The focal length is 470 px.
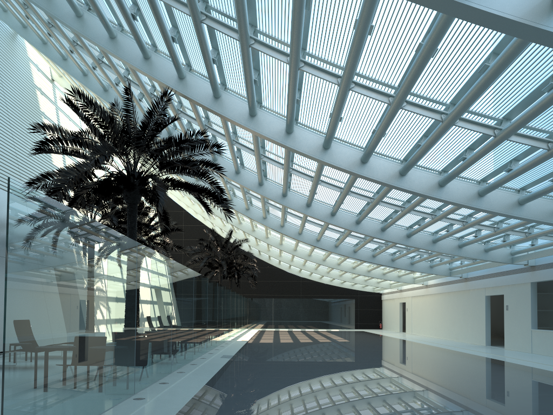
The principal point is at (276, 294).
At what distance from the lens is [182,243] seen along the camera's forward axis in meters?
42.1

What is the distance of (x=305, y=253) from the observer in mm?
29357

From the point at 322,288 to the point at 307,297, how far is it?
1580 millimetres

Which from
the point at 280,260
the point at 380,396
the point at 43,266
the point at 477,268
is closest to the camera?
the point at 43,266

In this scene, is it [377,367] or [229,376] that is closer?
[229,376]

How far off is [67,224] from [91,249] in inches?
29.3

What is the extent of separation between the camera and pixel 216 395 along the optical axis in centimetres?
838

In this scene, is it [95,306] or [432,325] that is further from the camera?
[432,325]

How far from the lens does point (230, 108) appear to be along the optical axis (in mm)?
11164

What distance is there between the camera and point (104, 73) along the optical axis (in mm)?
14951

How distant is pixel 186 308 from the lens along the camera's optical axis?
12693 mm

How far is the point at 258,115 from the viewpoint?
1116 cm

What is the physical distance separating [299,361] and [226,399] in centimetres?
643

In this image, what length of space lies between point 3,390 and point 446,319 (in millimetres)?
24906

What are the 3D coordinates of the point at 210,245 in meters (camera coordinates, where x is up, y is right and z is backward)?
(3.07, -4.10, -29.21)

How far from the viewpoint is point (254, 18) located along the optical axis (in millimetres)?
7991

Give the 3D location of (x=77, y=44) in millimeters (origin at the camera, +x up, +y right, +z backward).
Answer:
(7699, -6105, -14444)

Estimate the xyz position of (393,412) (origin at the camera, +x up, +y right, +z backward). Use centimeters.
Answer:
(-175, 176, -704)

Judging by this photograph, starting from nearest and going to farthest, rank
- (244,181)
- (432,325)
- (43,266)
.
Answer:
(43,266) < (244,181) < (432,325)

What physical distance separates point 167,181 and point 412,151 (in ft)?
19.4

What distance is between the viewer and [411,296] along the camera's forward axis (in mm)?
32778

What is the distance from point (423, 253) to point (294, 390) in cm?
1341
